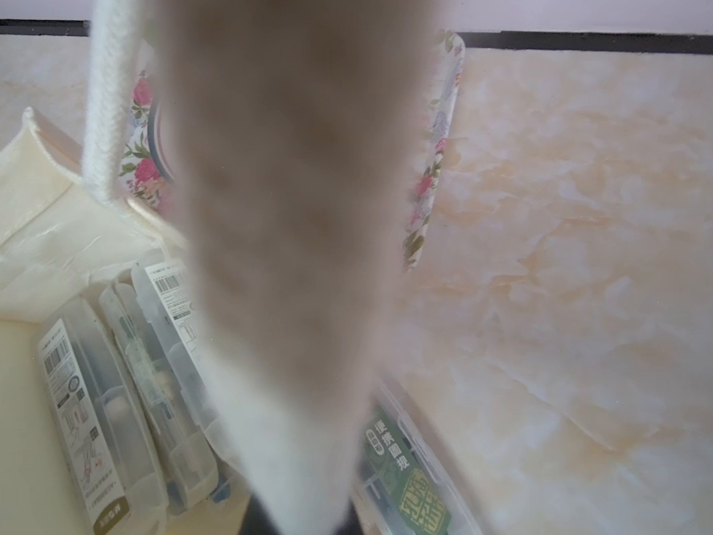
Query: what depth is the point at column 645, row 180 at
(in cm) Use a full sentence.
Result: The range from the camera to the point at column 645, row 180 is 26.6 centimeters.
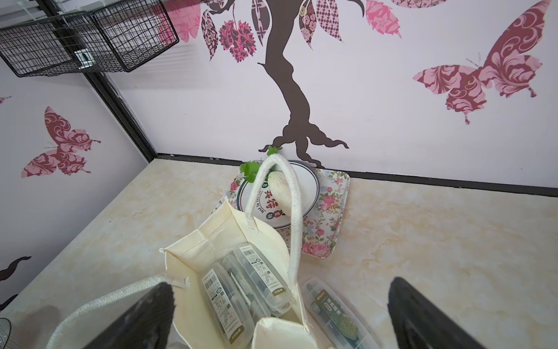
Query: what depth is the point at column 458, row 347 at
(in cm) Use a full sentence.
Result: The range from the camera to the point at column 458, row 347 is 6.1 centimeters.
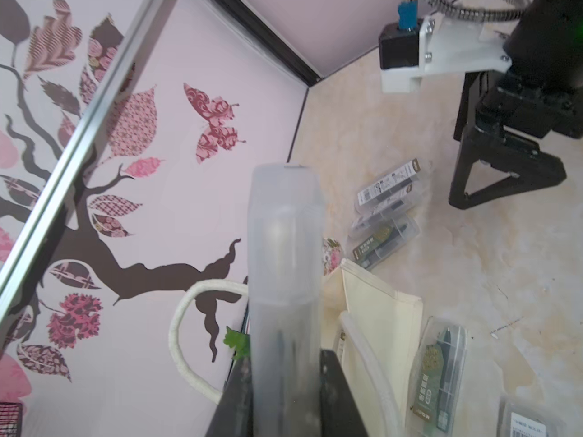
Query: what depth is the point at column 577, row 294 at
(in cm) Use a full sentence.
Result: The range from the camera to the point at column 577, row 294 is 29.8 centimeters.
